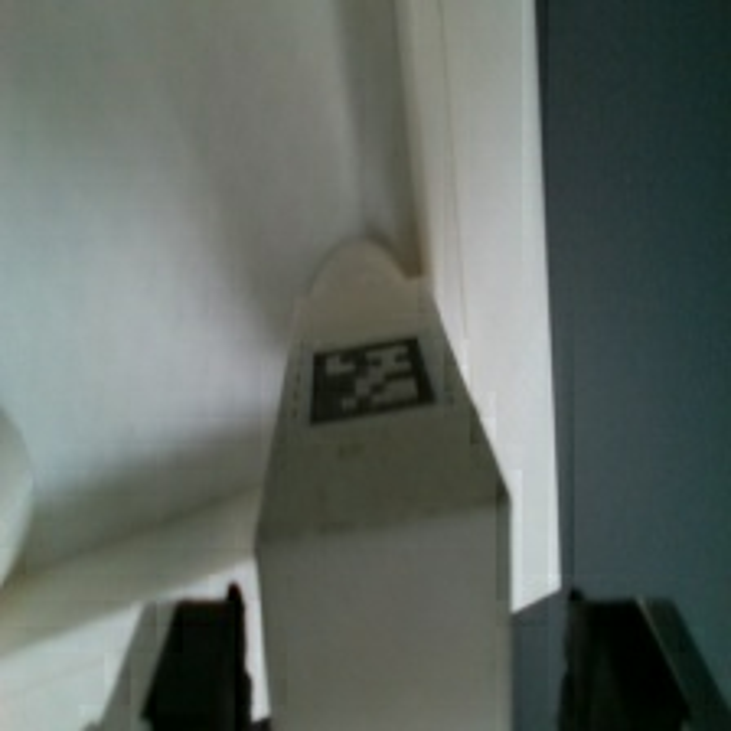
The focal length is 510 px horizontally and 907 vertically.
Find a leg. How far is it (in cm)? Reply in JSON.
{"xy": [380, 491], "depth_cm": 7.0}
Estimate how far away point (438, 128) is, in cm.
11.7
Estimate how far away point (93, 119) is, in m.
0.134
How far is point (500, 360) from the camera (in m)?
0.128
